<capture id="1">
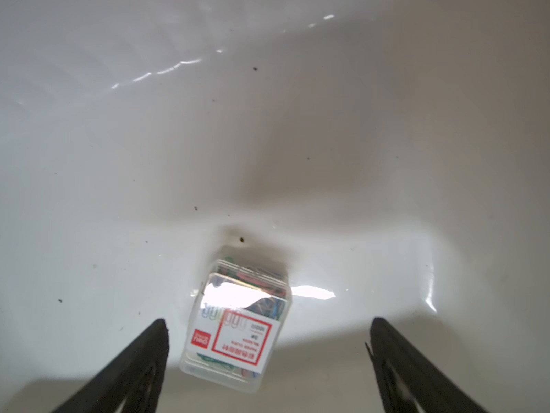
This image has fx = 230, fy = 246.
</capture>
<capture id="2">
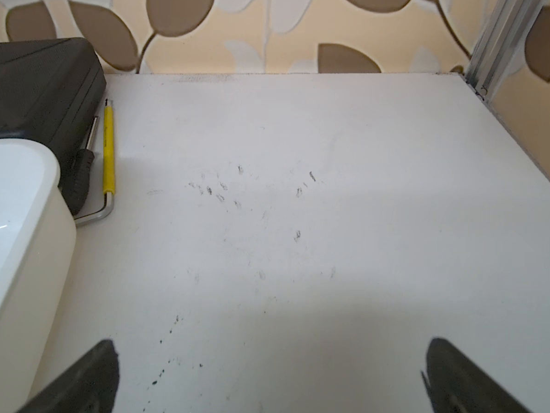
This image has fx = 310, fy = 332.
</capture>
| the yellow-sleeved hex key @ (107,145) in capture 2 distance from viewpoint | 31cm |
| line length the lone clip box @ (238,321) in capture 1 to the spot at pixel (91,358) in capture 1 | 12cm |
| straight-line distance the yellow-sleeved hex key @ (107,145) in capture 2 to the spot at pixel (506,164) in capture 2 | 41cm |
